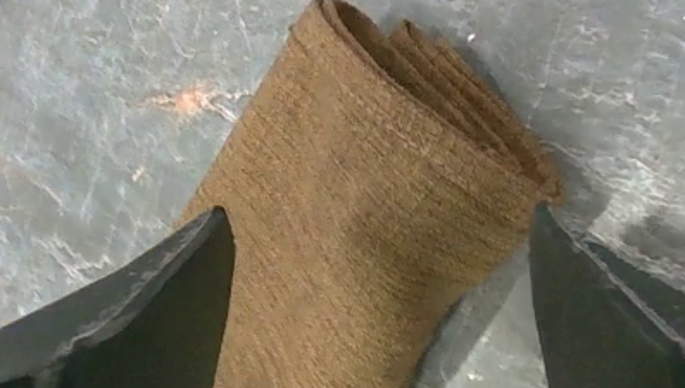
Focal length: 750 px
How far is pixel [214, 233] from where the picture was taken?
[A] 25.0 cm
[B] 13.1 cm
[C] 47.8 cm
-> [B] 13.1 cm
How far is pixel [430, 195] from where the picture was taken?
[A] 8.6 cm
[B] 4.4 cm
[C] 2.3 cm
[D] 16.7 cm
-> [D] 16.7 cm
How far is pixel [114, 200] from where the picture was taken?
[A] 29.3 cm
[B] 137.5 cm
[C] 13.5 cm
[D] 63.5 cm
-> [A] 29.3 cm
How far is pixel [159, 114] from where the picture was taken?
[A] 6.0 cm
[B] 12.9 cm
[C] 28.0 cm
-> [C] 28.0 cm
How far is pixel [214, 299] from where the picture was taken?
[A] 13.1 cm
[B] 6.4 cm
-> [A] 13.1 cm
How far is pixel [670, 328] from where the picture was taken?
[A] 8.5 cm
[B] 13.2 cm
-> [A] 8.5 cm
